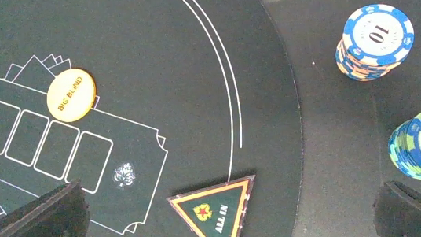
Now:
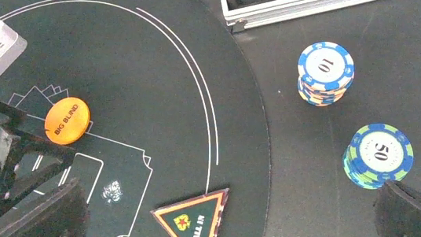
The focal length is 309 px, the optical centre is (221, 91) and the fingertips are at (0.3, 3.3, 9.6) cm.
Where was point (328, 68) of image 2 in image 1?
[382, 38]
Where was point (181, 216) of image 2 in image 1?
[202, 205]
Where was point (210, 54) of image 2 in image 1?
[232, 18]
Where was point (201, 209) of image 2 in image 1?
[224, 198]
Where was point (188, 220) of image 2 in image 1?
[210, 210]
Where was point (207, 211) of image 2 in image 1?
[231, 200]
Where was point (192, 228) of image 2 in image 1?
[214, 219]
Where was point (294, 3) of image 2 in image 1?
out of view
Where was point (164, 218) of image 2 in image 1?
[182, 207]
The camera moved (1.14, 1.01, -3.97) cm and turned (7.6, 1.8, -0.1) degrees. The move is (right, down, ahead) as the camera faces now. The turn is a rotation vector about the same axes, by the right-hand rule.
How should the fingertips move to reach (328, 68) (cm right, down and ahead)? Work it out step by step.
In image 1: (382, 38)
Lens distortion: small
With the camera's turn undone = (382, 38) rotated by (-7.6, -1.8, 0.1) degrees = (368, 80)
Shift in x = 368 - 328 = 40 px
Pixels from centre = 368 - 221 = 147 px
Depth = (focal length * move right - pixels from centre * move ahead) / shift = (309 * 1.14 - 147 * (-3.97)) / 40 = (352.26 - (-583.59)) / 40 = 935.85 / 40 = 23.4 cm
Right of the camera = (x - centre x) * depth / focal length = (328 - 221) * 23.4 / 309 = 8.1 cm
Down from the camera = (y - centre y) * depth / focal length = (68 - 91) * 23.4 / 309 = -1.7 cm
From the fingertips = (right, down, depth) - fingertips = (8.1, -1.7, 23.4) - (0.3, 3.3, 9.6) = (7.8, -5.0, 13.8) cm
Would the fingertips close on that exact spot? no
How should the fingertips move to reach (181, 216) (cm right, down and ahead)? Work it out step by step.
In image 1: (202, 205)
Lens distortion: small
With the camera's turn undone = (202, 205) rotated by (-7.6, -1.8, 0.1) degrees = (191, 255)
Shift in y = 255 - 216 = 39 px
Pixels from centre = 255 - 91 = 164 px
Depth = (focal length * move down - pixels from centre * move ahead) / shift = (309 * 1.01 - 164 * (-3.97)) / 39 = (312.09 - (-651.08)) / 39 = 963.17 / 39 = 24.7 cm
Right of the camera = (x - centre x) * depth / focal length = (181 - 221) * 24.7 / 309 = -3.2 cm
Down from the camera = (y - centre y) * depth / focal length = (216 - 91) * 24.7 / 309 = 10.0 cm
From the fingertips = (right, down, depth) - fingertips = (-3.2, 10.0, 24.7) - (0.3, 3.3, 9.6) = (-3.5, 6.7, 15.1) cm
Would the fingertips close on that exact spot? no
